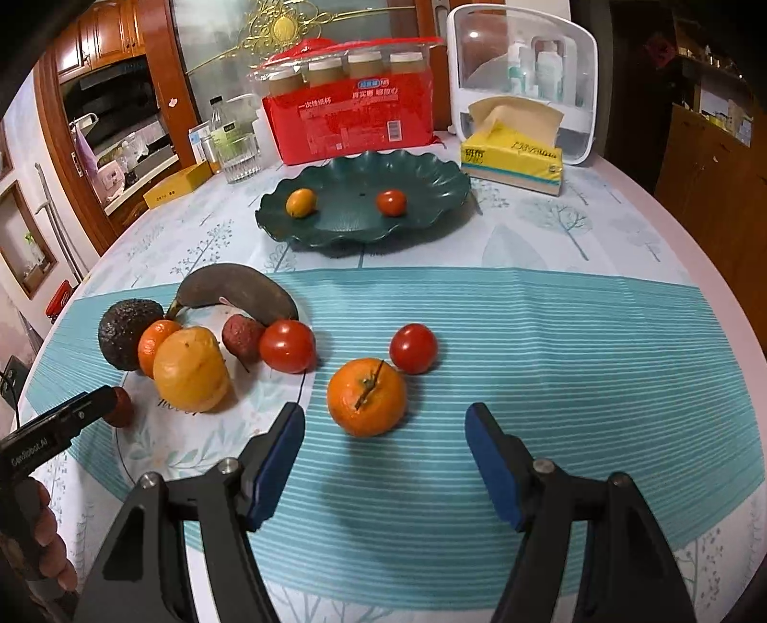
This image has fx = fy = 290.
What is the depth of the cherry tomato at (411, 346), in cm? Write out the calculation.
True span ≈ 2.8 cm
Opposite edges: (396, 331), (431, 367)
Span in pixels = √((431 − 396)² + (367 − 331)²) = 50 px
Distance from the camera = focal length × true span / span in pixels = 290 × 2.8 / 50 = 16.2 cm
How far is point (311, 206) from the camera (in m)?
0.295
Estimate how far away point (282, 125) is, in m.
0.392
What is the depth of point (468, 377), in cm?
16.5
